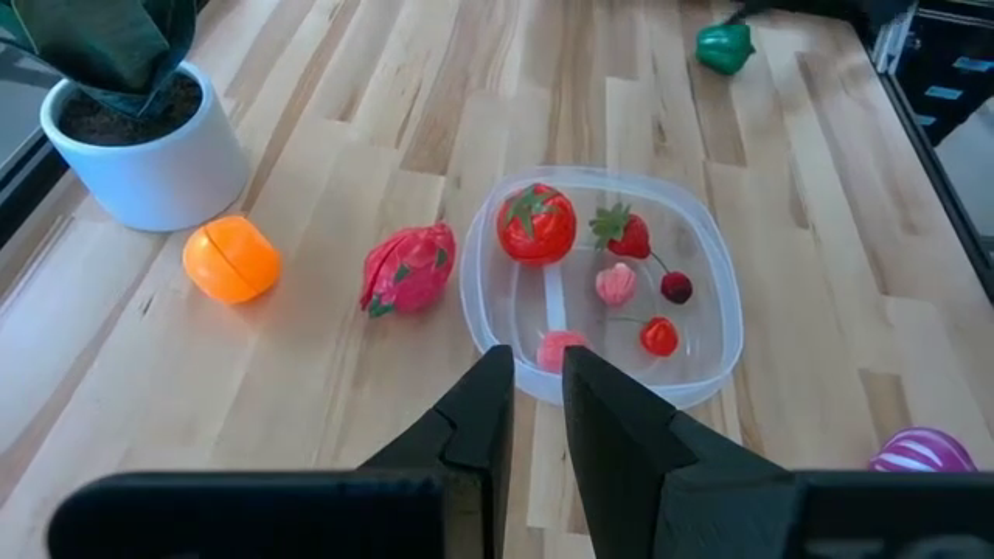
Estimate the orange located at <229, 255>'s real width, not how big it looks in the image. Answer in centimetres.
5.2 centimetres.
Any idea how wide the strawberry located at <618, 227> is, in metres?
0.045 metres.
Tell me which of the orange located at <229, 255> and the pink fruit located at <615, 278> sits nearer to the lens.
The orange.
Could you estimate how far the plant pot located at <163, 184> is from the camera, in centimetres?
32.8 centimetres.
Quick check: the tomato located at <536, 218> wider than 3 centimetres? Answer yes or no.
Yes.
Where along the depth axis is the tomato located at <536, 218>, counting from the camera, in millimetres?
330 millimetres.
